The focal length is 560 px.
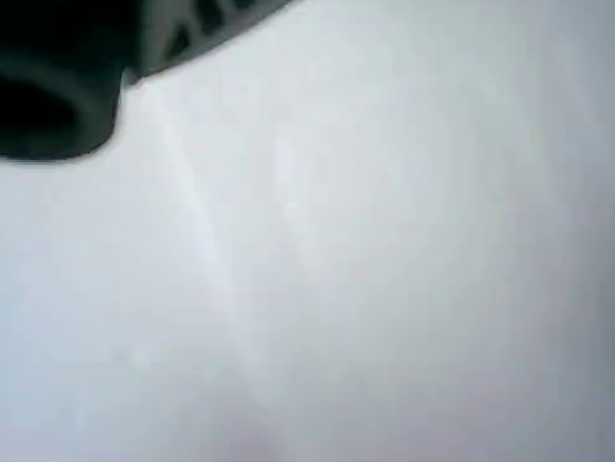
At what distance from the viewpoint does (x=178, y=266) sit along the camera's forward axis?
0.237 metres

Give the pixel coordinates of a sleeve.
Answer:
(12, 100)

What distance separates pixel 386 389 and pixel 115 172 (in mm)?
146

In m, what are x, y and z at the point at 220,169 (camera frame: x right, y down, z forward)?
(-0.035, -0.025, 0.227)

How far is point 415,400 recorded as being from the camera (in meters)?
0.241

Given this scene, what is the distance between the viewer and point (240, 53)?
21.7 cm

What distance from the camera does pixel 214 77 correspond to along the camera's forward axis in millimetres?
219

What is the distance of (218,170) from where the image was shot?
0.228 m

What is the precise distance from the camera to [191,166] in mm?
228

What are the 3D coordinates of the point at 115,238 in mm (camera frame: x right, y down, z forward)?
(-81, 3, 236)

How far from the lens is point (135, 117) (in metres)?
0.224

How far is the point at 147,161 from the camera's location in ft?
0.748
